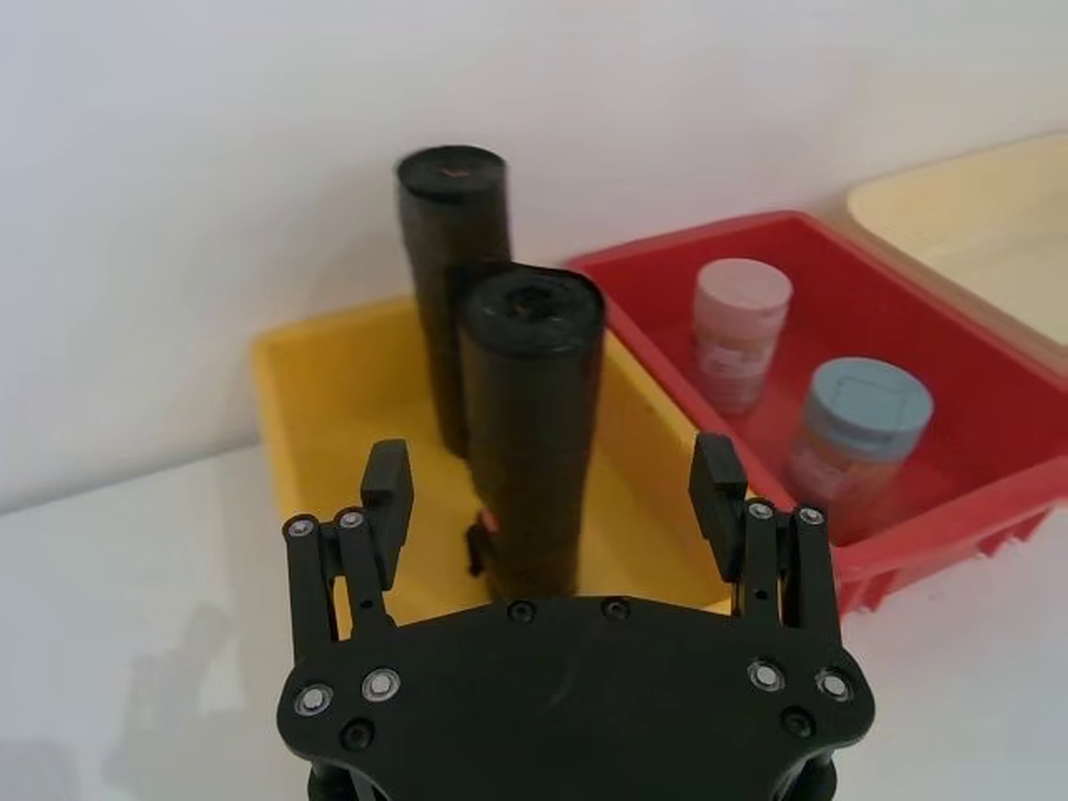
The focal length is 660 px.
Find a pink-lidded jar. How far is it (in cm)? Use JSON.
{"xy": [740, 296], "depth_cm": 35.9}
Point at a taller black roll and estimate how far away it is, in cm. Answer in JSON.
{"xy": [531, 321], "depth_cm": 19.9}
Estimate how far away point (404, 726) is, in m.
0.10
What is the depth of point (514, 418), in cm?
20.9
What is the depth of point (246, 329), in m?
0.34
